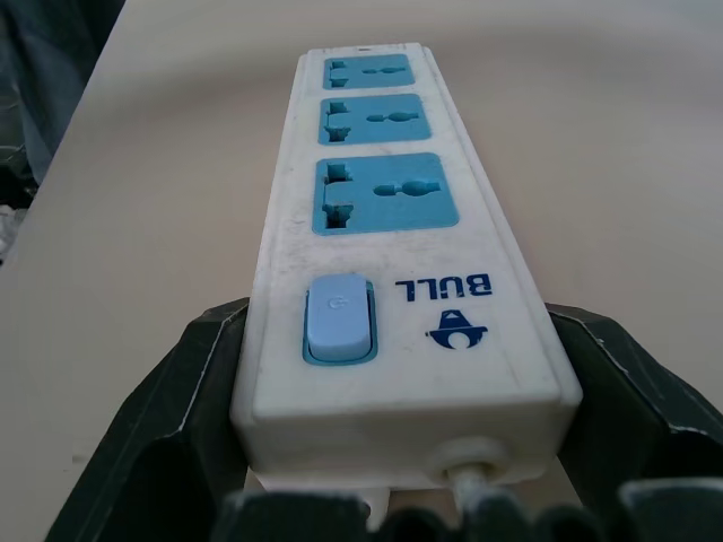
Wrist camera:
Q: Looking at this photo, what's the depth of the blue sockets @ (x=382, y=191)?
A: 11.1 centimetres.
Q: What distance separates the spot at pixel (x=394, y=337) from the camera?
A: 7.4 centimetres.
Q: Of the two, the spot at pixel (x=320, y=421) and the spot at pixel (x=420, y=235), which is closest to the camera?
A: The spot at pixel (x=320, y=421).
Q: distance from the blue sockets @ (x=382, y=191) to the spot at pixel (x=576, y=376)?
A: 6.2 centimetres.
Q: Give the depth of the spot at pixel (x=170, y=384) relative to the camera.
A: 6.3 centimetres.
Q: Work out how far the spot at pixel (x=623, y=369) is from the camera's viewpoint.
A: 6.3 centimetres.
